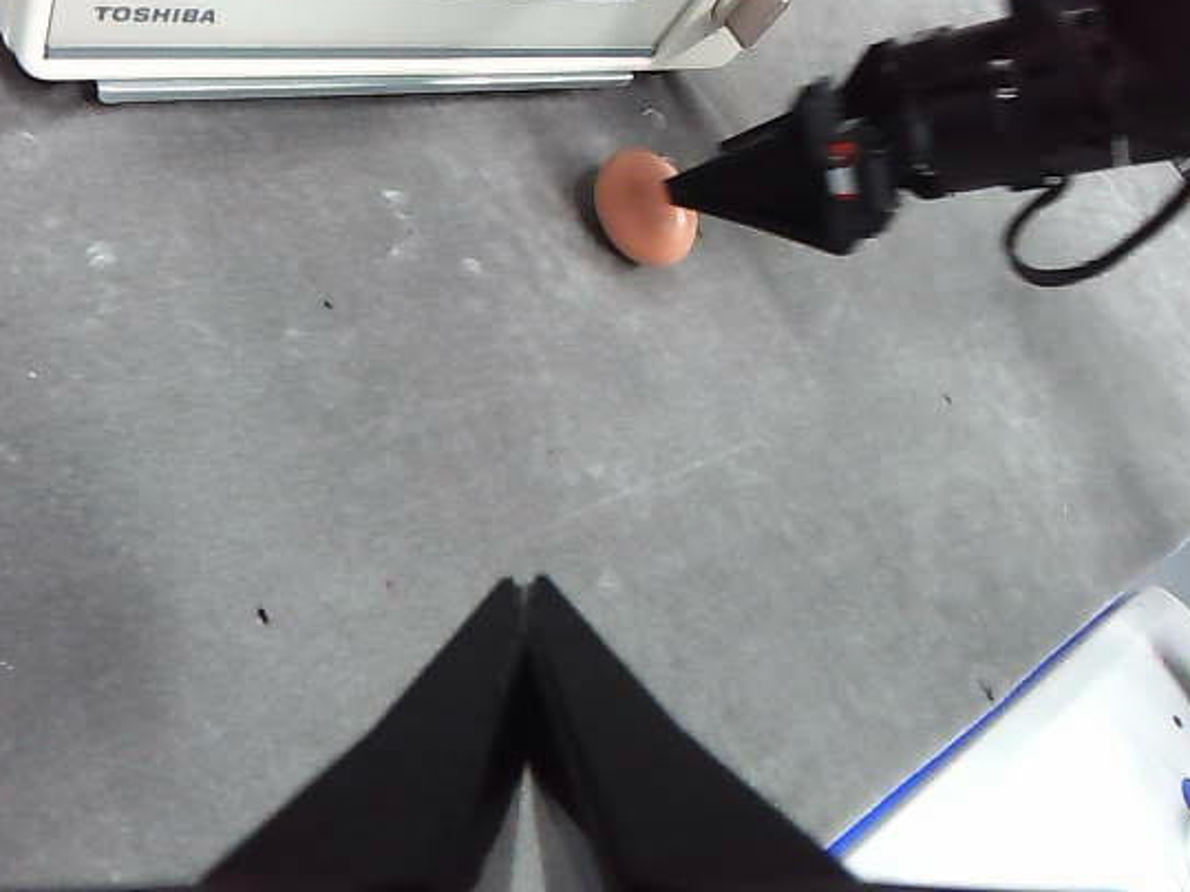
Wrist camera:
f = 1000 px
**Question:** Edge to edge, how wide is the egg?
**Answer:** 0.034 m

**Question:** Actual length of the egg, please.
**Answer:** 0.059 m

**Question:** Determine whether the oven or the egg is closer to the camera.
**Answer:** The oven

